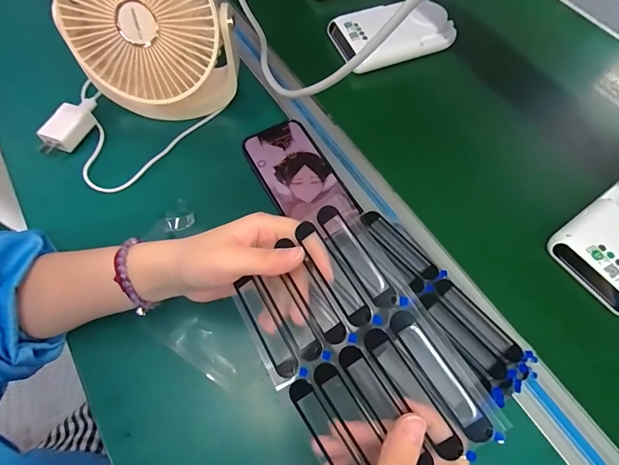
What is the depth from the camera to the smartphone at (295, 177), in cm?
40.5
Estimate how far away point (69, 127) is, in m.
0.41
